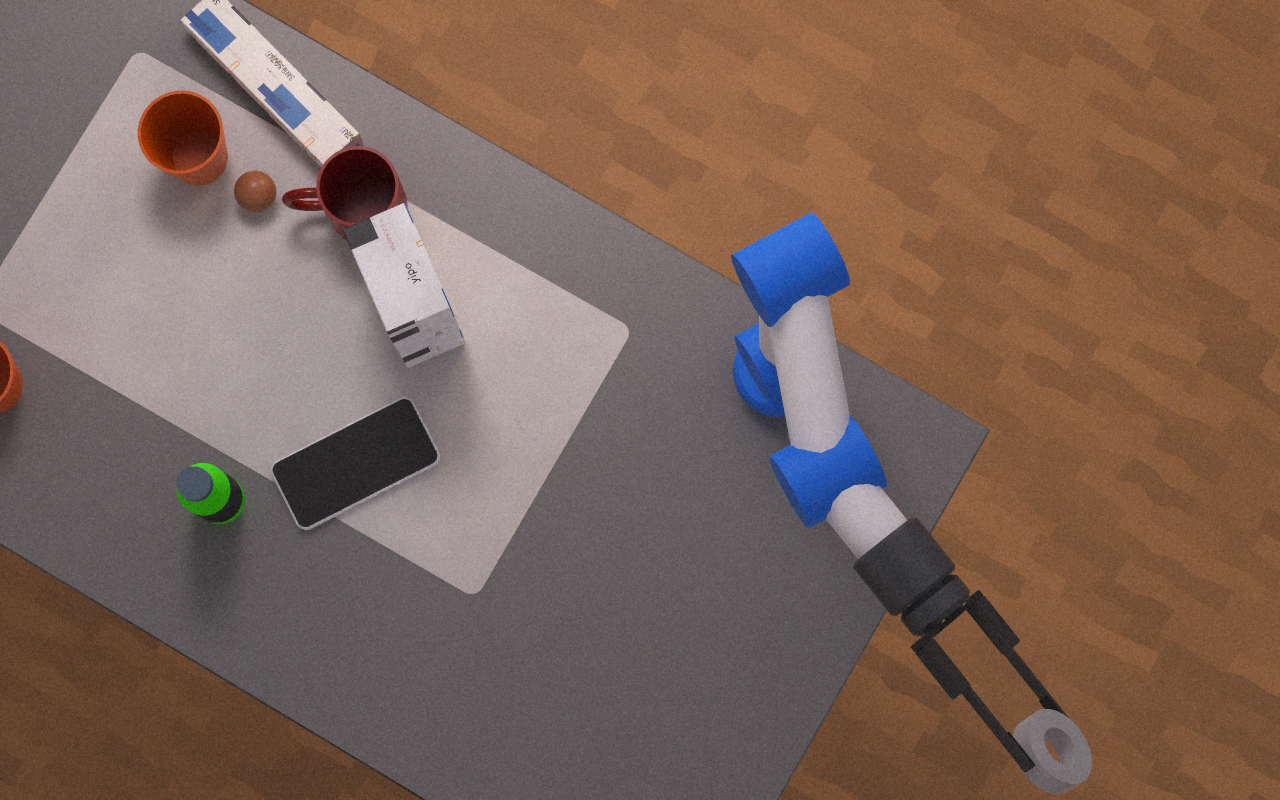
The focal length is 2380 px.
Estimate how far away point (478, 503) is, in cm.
222.0
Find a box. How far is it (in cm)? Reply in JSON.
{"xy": [404, 285], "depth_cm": 207.0}
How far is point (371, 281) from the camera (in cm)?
207.0
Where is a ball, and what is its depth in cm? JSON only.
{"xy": [255, 191], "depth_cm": 222.5}
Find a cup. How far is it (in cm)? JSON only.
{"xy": [184, 137], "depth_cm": 226.9}
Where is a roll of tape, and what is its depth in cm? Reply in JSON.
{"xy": [1064, 744], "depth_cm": 187.3}
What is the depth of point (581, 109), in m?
2.94
